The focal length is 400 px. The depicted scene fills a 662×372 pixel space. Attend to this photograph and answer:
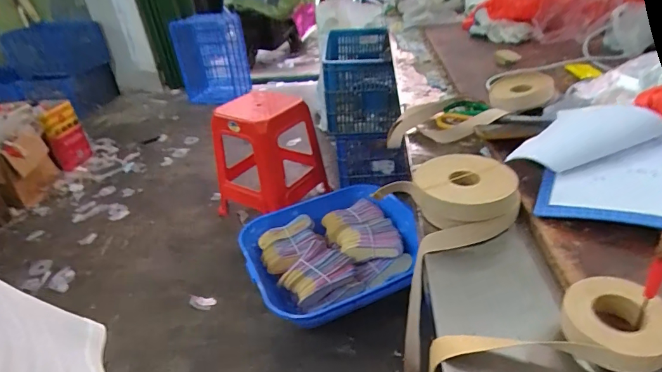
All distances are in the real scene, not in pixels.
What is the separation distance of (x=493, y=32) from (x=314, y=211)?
2.898ft

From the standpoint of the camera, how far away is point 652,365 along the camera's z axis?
31.9 cm

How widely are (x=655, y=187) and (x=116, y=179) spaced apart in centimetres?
245.7

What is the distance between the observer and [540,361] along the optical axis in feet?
1.19

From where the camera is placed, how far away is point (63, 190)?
2.21 metres

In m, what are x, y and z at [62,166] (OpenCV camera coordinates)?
(-1.560, -0.115, 2.331)

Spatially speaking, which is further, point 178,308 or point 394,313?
point 178,308

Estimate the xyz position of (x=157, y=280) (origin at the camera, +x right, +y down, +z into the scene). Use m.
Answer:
(-0.664, 0.364, 1.528)

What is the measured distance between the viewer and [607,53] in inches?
37.95

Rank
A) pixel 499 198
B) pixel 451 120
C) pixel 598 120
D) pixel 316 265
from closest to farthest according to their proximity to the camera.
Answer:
pixel 499 198, pixel 598 120, pixel 451 120, pixel 316 265

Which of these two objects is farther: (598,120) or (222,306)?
(222,306)

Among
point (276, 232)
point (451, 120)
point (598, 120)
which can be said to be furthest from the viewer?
point (276, 232)

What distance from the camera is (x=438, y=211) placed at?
0.51m

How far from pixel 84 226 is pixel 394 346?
5.206ft

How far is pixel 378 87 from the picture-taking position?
1657 millimetres

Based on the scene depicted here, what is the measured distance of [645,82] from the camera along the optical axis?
680 mm

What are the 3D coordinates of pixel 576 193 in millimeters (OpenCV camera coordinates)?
(308, 10, 504)

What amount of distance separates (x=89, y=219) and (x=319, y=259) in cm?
128.7

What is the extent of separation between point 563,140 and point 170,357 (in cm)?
123.5

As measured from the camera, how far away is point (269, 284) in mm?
1374

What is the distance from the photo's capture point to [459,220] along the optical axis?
493 mm

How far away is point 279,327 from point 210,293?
1.042 ft

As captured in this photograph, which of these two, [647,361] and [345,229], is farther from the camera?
[345,229]
